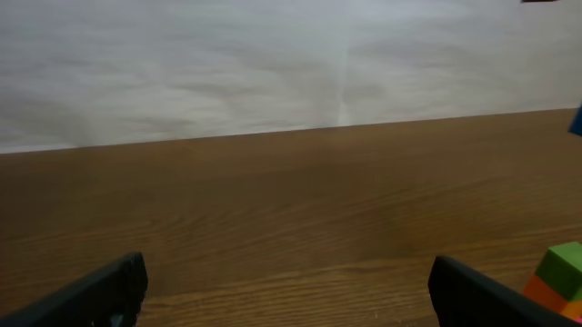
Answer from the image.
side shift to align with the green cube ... right 20 centimetres
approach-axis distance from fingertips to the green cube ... 11 centimetres
